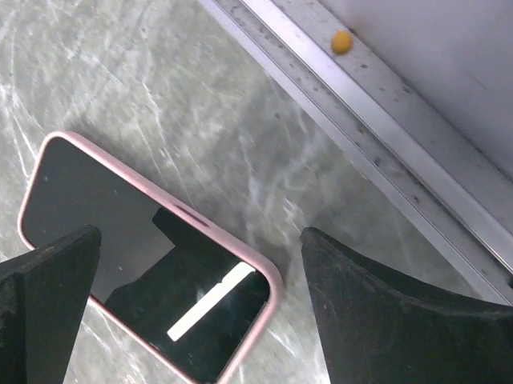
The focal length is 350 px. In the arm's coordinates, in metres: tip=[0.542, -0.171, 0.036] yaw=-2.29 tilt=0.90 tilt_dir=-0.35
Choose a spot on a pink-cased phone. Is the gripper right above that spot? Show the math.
Pink-cased phone: pixel (230, 243)
Where the gripper would land: (209, 230)
Offset right in the image ≈ 0.010 m
Offset up in the image ≈ -0.005 m
Image right, in the arm's axes = (cos(yaw), sin(yaw)) = (cos(-2.29), sin(-2.29)) = (-0.659, -0.752)
Image up, in the arm's axes = (-sin(yaw), cos(yaw)) = (0.752, -0.659)
Move = offset right × image right + offset up × image up = 0.010 × (-0.659, -0.752) + (-0.005) × (0.752, -0.659) = (-0.010, -0.004) m
Target = tip + move = (0.542, -0.171) + (-0.010, -0.004) = (0.532, -0.175) m
Distance to move = √((-0.010)² + (-0.004)²) = 0.011 m
Lined up (within 0.02 m)? 0.011 < 0.02, so yes
